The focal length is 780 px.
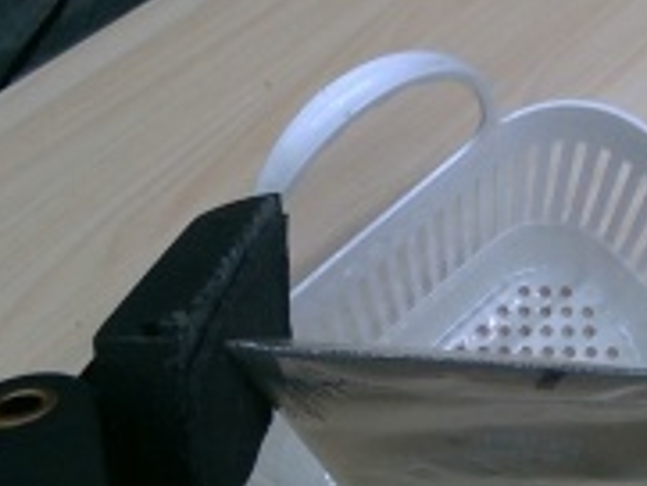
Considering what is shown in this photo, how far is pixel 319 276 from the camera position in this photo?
21.9cm

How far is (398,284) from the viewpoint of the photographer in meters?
0.259

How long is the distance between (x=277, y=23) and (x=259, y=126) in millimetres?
64

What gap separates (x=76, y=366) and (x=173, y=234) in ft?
0.213

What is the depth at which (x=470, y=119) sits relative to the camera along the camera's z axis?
1.165 ft

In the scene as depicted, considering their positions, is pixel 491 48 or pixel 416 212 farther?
pixel 491 48

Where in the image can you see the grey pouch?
(523, 455)

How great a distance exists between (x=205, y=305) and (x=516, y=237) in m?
0.232

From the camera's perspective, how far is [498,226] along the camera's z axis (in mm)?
282

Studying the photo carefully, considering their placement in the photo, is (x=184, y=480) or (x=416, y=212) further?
(x=416, y=212)

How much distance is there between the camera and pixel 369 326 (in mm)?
269

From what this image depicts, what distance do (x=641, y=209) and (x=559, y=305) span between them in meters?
0.069

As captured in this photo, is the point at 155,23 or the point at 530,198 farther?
the point at 155,23

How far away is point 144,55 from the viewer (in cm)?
39.9

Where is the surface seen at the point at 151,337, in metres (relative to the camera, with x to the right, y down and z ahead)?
(-0.015, 0.008, 0.074)

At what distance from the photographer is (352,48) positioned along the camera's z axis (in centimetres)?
38.2

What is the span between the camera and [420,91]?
36.6cm

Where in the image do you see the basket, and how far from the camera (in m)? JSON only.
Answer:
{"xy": [588, 216], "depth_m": 0.272}

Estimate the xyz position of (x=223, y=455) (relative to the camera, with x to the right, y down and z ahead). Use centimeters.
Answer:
(-1.0, 2.1, 8.3)
